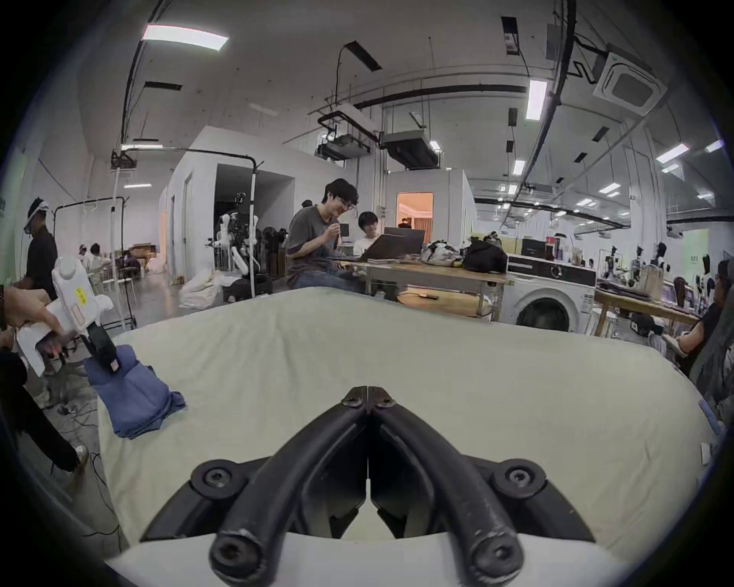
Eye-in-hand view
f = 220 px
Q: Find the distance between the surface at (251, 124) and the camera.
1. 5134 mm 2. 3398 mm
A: 2.
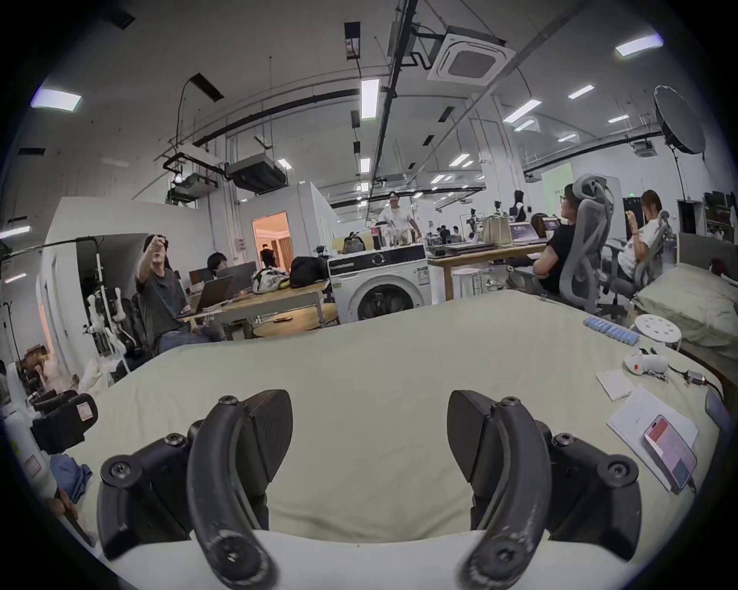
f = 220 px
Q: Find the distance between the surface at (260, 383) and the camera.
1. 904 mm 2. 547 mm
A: 2.
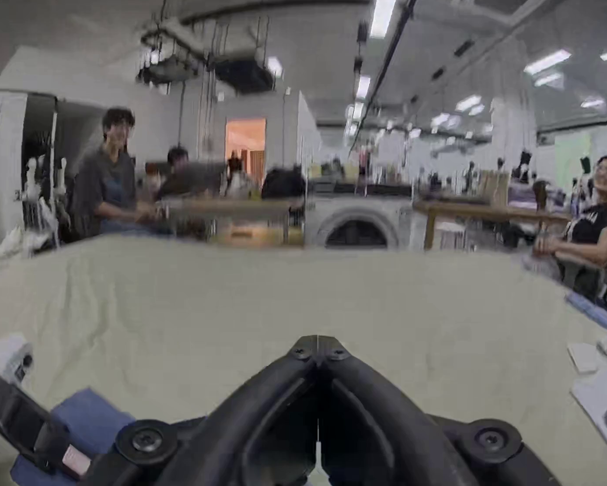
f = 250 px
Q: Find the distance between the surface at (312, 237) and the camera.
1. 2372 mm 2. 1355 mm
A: 2.
